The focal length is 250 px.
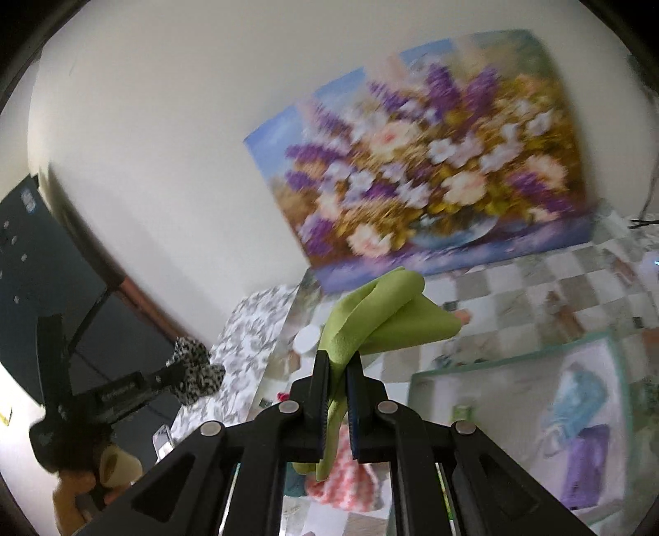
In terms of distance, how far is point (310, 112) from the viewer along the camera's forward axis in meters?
0.36

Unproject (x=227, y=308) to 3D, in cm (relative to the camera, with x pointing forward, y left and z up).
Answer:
(98.9, 44.3, -7.5)

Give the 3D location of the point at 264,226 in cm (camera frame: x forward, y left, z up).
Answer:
(63.2, 18.3, 16.8)

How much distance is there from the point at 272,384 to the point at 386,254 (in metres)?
0.34

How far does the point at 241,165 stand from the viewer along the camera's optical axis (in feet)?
1.70

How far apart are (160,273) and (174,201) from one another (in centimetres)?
49.8

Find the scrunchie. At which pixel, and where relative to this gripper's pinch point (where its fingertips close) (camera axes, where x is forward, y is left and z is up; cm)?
(196,371), offset (8.6, 13.7, -4.4)

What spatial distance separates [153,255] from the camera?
2.949 feet

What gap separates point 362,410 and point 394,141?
15.86 inches

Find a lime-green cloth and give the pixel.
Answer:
(383,318)

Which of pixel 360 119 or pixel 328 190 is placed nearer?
pixel 360 119

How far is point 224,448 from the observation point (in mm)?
59

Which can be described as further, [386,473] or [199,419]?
[199,419]

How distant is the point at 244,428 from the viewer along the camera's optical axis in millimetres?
69

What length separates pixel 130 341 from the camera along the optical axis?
1.07 metres

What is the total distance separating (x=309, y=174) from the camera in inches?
17.20

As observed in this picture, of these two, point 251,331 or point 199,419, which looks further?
point 251,331

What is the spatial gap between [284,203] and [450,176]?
0.32 metres

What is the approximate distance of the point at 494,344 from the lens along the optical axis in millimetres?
301

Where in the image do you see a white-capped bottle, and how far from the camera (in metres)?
(307, 342), 0.357 metres

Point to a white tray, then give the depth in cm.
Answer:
(523, 417), 21.0 cm
